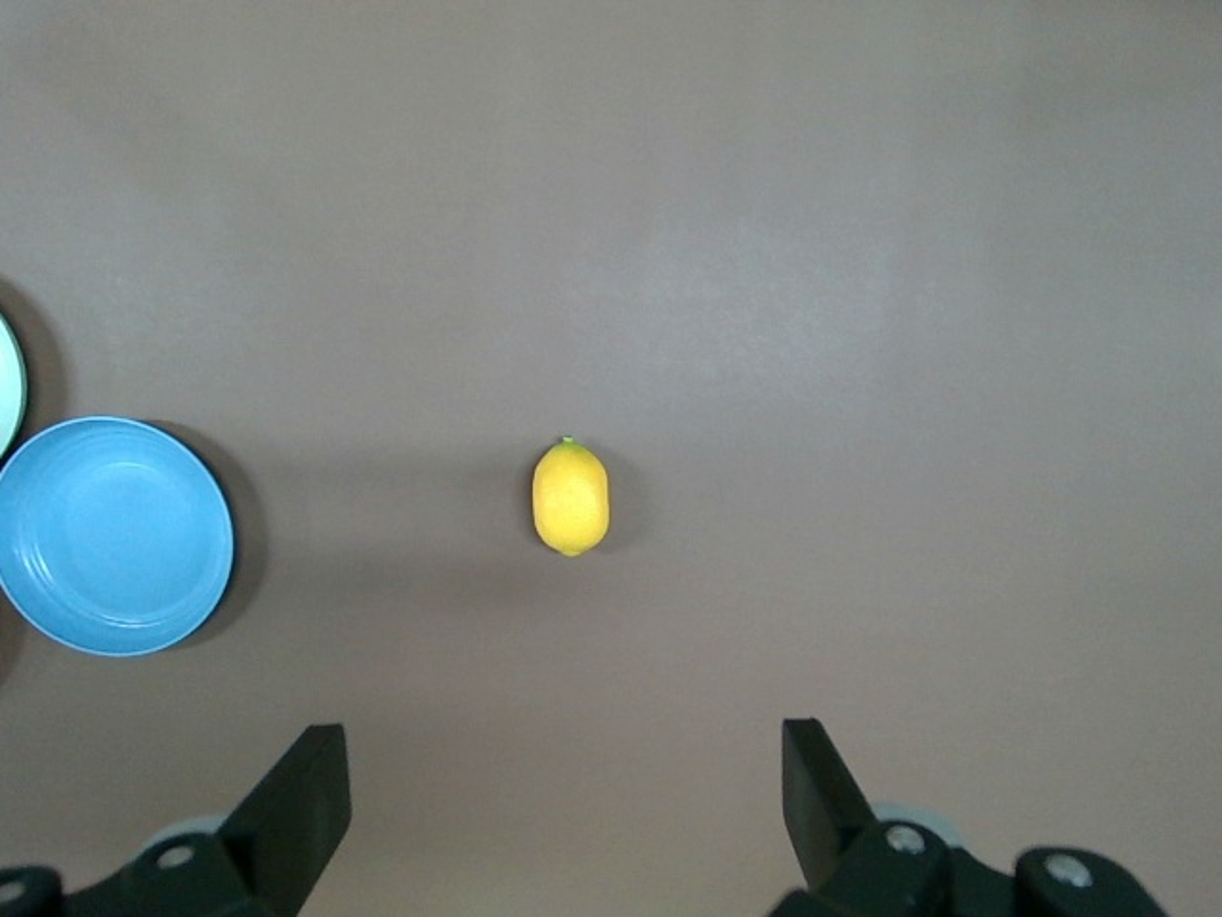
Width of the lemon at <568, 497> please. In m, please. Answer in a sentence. From the image, the width of the lemon at <568, 497> is estimated at 0.059 m.
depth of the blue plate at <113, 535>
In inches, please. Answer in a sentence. The range from the camera to the blue plate at <113, 535> is 23.8 in.
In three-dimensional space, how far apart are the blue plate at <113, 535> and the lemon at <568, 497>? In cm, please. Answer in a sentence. Measured in 3D, the distance from the blue plate at <113, 535> to the lemon at <568, 497> is 38.5 cm.
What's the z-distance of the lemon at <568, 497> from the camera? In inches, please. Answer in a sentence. The lemon at <568, 497> lies at roughly 21.4 in from the camera.
